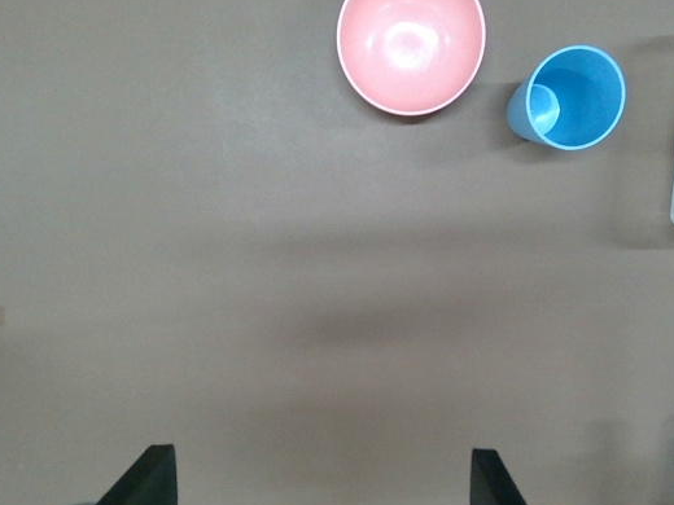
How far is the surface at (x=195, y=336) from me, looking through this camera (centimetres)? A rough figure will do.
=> 57
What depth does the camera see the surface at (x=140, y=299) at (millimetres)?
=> 568
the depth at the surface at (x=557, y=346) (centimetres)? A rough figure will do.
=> 56
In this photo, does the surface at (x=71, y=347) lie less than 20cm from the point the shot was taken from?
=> no
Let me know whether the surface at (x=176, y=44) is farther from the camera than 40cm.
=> yes
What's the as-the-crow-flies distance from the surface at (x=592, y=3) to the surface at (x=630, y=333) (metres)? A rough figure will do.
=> 0.36
